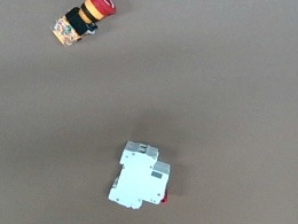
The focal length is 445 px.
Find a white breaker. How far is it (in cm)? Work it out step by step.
Pixel: (140, 176)
Opposite edges: (132, 208), (153, 147)
Apparent span = sqrt((153 - 132)**2 + (208 - 147)**2) = 65 px
True span ~ 8.4 cm
Distance = focal length * true span / apparent span = 445 * 8.4 / 65 = 57.5 cm
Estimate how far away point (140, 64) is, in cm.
57.7
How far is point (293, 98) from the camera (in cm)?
57.9
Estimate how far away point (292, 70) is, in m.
0.572
